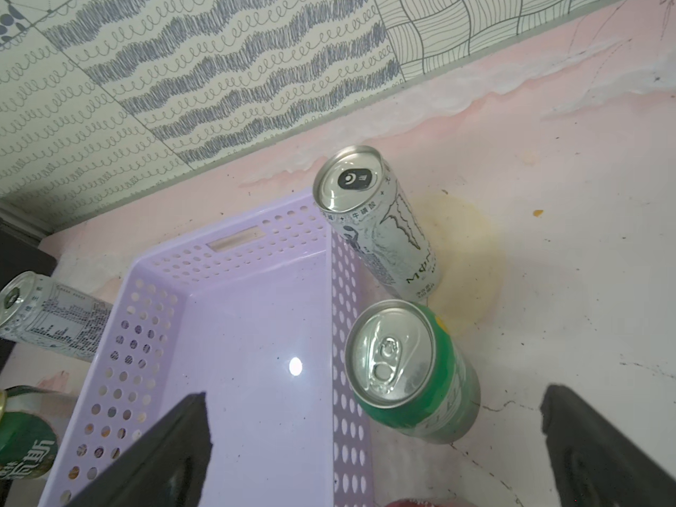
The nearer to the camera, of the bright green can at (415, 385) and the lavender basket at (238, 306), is the bright green can.
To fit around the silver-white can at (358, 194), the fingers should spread 4.8 cm.
